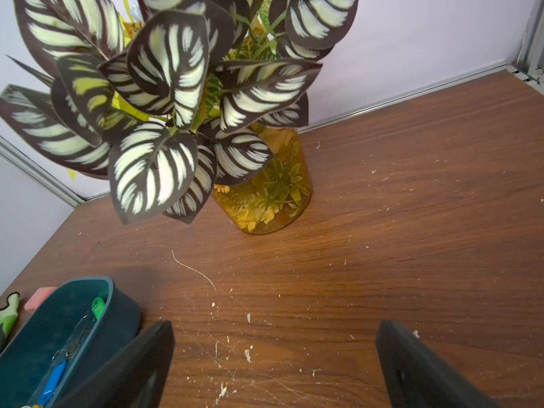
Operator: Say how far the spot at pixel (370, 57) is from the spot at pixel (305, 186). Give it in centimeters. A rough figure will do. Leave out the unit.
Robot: 26
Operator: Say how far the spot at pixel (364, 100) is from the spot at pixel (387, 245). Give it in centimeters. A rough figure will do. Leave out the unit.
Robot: 31
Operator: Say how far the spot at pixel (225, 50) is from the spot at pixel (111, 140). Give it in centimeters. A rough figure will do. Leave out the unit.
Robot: 8
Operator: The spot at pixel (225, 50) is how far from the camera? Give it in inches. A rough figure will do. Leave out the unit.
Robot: 5
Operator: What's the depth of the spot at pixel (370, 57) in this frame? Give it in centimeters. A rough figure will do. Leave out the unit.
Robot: 40
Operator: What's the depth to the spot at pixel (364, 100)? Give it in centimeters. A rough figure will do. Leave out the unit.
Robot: 45
